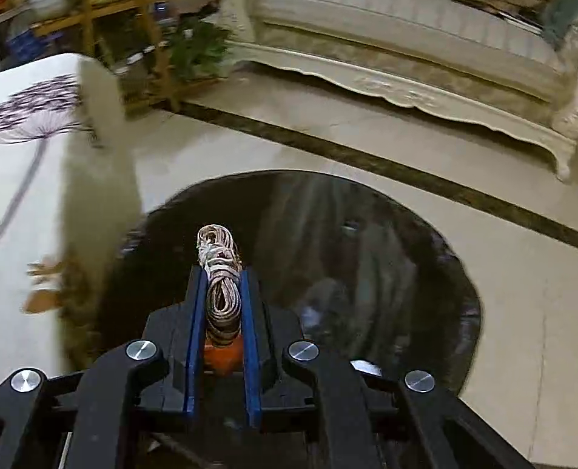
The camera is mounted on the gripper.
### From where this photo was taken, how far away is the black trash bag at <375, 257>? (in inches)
I'd estimate 12.9 inches.

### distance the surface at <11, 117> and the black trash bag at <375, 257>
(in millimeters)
356 millimeters or so.

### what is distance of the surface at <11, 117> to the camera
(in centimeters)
Approximately 25.8 centimeters.

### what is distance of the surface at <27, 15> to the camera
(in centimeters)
The depth is 97.9 centimeters.

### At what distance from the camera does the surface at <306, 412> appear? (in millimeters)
Roughly 71 millimeters from the viewpoint.

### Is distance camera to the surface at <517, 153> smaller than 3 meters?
yes

